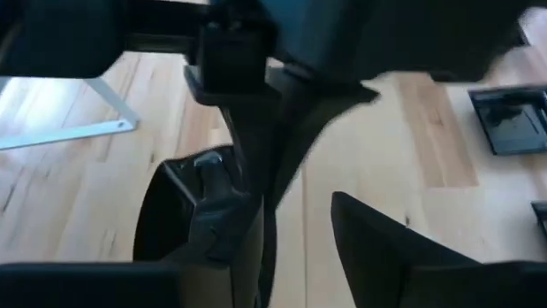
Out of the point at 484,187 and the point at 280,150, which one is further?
the point at 484,187

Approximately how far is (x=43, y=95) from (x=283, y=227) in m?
0.356

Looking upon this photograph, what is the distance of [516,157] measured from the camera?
21.9 cm

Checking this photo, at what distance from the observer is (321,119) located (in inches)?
4.74

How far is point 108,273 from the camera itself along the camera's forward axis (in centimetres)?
3.5

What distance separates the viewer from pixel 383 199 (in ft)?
0.727

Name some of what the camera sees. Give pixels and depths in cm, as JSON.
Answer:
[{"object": "plate", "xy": [517, 124], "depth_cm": 22.7}]

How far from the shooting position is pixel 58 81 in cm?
37.0

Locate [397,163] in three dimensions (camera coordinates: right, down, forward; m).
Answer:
(0.101, 0.008, 0.234)

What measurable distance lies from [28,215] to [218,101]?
0.293 m

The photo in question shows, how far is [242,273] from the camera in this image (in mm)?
69

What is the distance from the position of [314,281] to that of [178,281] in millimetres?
188

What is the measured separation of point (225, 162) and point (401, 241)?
0.097 metres

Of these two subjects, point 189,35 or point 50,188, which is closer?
point 189,35

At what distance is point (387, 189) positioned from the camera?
0.737ft

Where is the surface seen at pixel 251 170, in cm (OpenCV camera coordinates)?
(-1.0, 0.7, 12.8)

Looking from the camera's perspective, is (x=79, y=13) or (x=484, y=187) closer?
(x=79, y=13)

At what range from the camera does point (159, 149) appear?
0.937 feet
